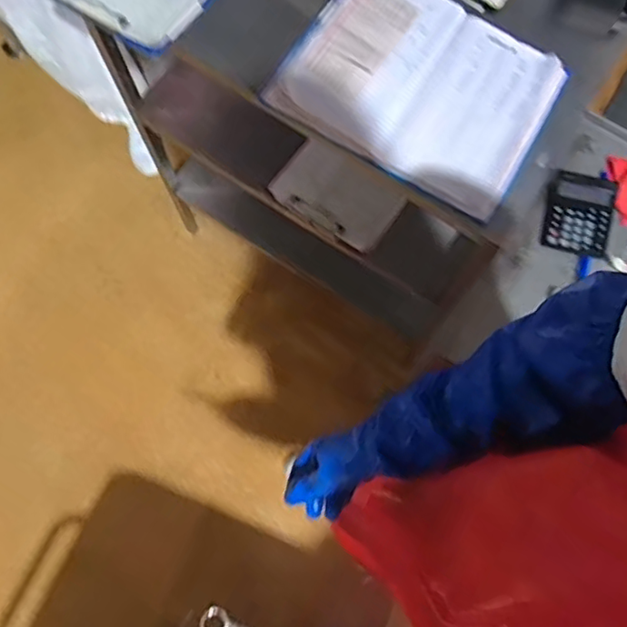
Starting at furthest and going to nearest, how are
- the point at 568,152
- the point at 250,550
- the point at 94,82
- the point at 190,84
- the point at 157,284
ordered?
the point at 157,284, the point at 250,550, the point at 94,82, the point at 190,84, the point at 568,152

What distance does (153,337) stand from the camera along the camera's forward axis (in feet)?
5.691

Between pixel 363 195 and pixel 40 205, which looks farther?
pixel 40 205

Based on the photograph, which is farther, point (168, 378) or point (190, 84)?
point (168, 378)

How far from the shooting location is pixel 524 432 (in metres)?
0.564

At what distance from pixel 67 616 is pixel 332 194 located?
1289 mm

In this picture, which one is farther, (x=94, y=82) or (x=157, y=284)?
(x=157, y=284)

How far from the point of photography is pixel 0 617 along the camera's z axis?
1.579 metres

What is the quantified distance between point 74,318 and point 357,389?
0.843 meters

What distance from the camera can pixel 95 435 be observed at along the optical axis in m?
1.641

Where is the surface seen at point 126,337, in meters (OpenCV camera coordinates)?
(-0.536, 0.065, 1.732)

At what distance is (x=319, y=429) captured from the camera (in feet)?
5.552

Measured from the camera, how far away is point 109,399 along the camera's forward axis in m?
1.665

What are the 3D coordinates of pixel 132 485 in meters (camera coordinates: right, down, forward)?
(-0.481, 0.456, 1.638)

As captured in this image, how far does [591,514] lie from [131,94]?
1.106 metres

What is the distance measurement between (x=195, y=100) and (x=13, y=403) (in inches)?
40.43

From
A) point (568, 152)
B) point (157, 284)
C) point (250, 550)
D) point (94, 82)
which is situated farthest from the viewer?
point (157, 284)

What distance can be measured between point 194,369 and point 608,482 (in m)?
1.460

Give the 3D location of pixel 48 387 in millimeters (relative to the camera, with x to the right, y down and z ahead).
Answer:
(-722, 197, 1671)

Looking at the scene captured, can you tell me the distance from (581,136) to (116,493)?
1.434 m

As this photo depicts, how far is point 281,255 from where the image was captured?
1477mm

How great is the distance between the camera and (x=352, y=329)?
5.539 ft

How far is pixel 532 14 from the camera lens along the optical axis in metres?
0.882
